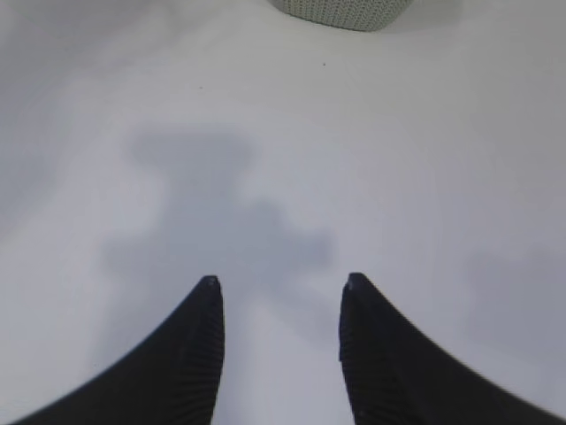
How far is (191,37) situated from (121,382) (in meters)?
0.36

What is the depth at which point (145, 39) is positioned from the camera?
15.02 inches

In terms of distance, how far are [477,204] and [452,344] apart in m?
0.11

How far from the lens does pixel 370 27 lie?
38.6 centimetres

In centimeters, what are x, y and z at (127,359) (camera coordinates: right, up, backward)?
(-2.8, -2.9, -7.8)

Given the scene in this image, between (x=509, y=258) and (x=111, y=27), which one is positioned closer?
(x=509, y=258)

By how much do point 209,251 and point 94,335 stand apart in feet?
0.31

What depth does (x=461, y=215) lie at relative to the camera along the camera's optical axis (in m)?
0.35

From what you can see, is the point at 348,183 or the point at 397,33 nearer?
the point at 348,183

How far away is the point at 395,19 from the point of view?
405mm

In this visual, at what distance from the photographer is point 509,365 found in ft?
1.03

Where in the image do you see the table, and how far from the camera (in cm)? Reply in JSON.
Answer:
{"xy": [425, 178], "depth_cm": 35.6}

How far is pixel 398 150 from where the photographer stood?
0.36 metres

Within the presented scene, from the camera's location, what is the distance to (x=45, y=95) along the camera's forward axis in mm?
359

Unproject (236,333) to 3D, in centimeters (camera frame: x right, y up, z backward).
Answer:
(-3.4, -9.8, -30.9)

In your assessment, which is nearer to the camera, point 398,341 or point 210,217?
point 398,341

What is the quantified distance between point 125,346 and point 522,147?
1.147ft

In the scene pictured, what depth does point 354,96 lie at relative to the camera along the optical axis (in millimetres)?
377
